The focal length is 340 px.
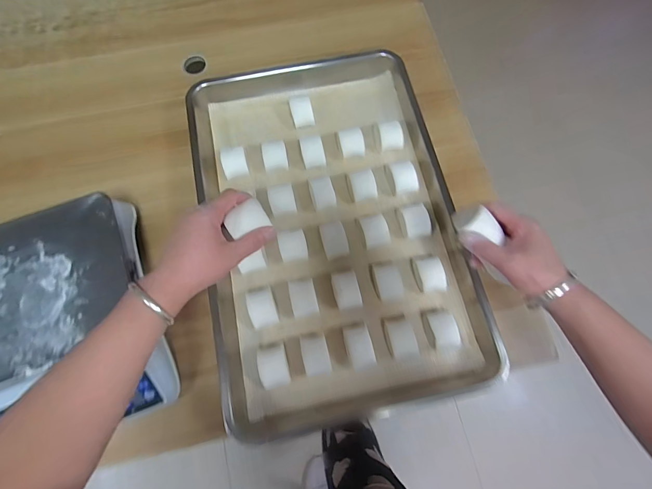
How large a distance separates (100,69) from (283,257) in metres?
0.581

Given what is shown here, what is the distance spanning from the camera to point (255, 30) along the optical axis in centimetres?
74.0

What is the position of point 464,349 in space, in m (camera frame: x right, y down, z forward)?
(0.211, 0.160, 0.525)

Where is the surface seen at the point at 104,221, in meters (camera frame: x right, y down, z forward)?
(-0.320, -0.033, 0.498)

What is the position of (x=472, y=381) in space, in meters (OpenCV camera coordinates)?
(0.212, 0.199, 0.500)

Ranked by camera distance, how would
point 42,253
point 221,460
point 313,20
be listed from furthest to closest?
point 221,460 → point 313,20 → point 42,253

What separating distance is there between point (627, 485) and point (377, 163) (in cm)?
55.2

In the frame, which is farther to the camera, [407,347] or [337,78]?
[337,78]

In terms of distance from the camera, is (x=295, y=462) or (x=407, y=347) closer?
(x=407, y=347)

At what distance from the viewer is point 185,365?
1.751 feet

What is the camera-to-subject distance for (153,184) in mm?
632

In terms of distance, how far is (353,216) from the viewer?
0.583m

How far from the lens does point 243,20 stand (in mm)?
746

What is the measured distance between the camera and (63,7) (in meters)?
0.764

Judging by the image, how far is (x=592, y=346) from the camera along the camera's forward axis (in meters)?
0.327

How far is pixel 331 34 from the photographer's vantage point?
743 mm

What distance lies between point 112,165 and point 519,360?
0.796m

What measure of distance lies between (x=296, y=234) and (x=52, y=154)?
51.2 centimetres

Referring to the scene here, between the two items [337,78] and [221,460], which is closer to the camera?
[337,78]

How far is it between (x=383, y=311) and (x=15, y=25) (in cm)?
96.9

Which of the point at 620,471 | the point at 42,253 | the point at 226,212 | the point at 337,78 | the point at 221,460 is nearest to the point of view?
the point at 226,212

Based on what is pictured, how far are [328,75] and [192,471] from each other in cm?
119.8

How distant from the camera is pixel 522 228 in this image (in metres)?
0.366
